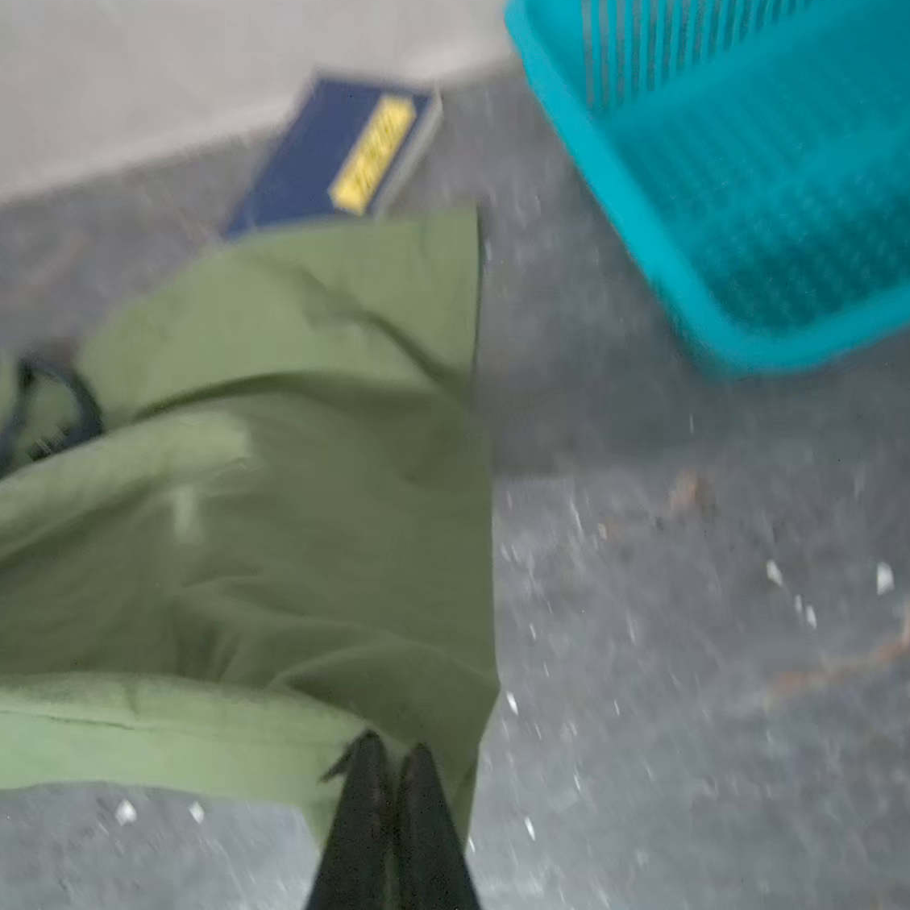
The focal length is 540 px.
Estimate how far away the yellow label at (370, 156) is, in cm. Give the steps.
True size ~ 10.3 cm
Edges: (342, 210), (402, 97)
Apparent size = sqrt((402 - 342)**2 + (210 - 97)**2) = 128 px
Distance = focal length * true size / apparent size = 540 * 10.3 / 128 = 43.5 cm
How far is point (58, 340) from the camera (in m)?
0.491
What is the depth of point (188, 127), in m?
0.520
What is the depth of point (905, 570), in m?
0.271
